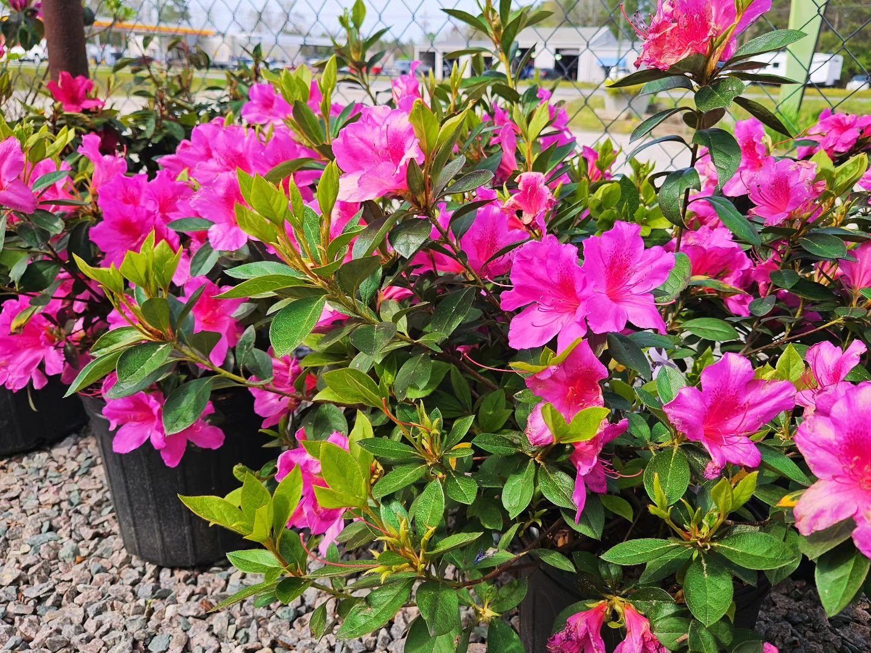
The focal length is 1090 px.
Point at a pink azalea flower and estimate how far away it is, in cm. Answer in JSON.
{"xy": [729, 410], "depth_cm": 85.1}
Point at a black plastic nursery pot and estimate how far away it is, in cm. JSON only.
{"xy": [567, 593], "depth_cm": 104.1}
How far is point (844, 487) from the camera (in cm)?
75.9
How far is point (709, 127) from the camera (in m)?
0.971
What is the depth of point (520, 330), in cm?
87.8
